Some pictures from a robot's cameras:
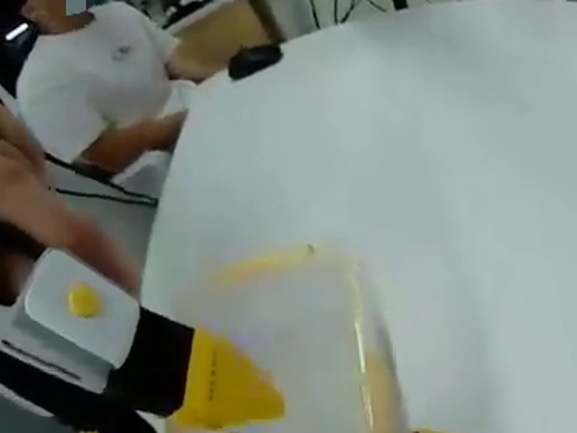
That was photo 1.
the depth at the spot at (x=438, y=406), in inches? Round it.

The spot at (x=438, y=406) sits about 6 in away.

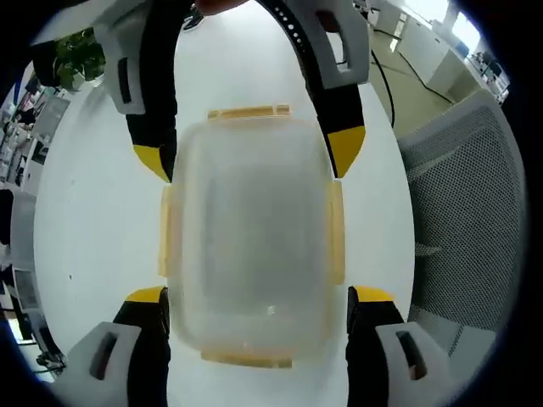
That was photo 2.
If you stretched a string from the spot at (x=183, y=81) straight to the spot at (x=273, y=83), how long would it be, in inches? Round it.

That's roughly 6 in.

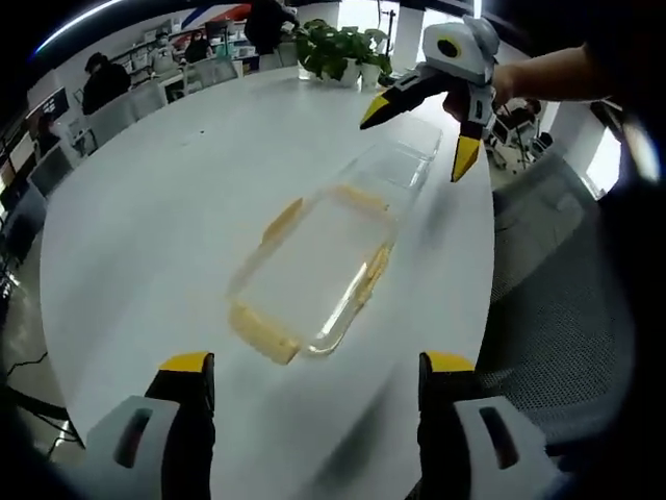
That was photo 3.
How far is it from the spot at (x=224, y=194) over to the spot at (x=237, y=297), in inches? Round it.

Best guess: 6 in.

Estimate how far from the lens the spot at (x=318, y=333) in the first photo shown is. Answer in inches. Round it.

I'd estimate 8 in.

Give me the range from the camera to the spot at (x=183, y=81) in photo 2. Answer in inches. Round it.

It's about 9 in away.

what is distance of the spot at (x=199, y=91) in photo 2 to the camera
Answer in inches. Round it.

Roughly 9 in.

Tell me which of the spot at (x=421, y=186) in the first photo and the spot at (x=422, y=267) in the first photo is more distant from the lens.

It's the spot at (x=421, y=186) in the first photo.

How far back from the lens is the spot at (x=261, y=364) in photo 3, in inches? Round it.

About 6 in.

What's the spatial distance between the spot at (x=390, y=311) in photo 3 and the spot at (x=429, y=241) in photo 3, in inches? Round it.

Looks like 4 in.

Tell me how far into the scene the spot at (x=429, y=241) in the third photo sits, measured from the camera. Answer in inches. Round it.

About 9 in.

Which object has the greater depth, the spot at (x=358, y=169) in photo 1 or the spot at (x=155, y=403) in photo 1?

That would be the spot at (x=358, y=169) in photo 1.

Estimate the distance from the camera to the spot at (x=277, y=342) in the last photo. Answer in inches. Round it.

Depth: 6 in.

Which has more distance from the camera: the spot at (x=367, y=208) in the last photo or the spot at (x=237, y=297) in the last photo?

I think the spot at (x=367, y=208) in the last photo.

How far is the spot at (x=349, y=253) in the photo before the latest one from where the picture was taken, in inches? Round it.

Maybe 6 in.

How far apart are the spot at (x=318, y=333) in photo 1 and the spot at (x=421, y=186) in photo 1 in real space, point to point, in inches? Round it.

About 6 in, straight-line.

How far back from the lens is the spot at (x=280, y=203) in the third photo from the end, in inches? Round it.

The depth is 12 in.

